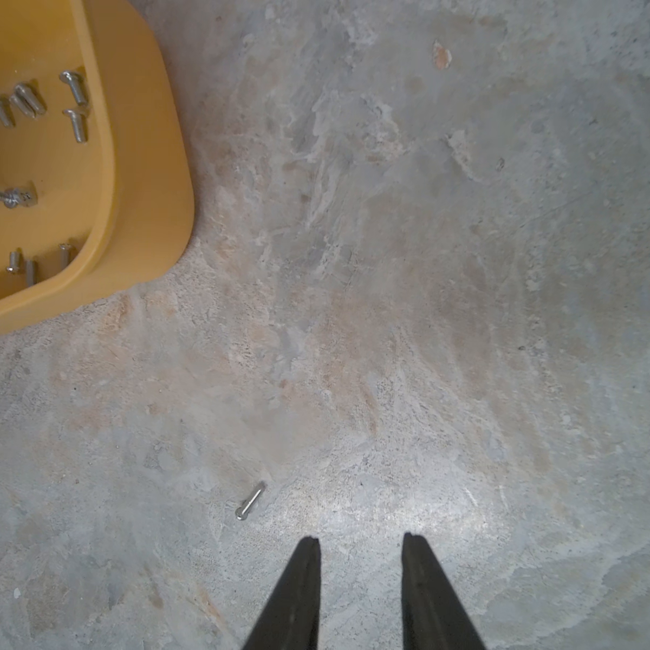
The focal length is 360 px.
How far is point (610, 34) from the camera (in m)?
0.152
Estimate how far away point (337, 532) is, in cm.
20.7
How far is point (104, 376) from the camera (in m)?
0.245
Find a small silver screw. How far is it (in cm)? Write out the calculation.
Pixel: (244, 508)
Edge pixels: (237, 518), (265, 484)
Span in pixels = √((265 − 237)² + (518 − 484)²) = 44 px
Physical span ≈ 2.5 cm
Distance = focal length × physical span / span in pixels = 360 × 2.5 / 44 = 20.5 cm
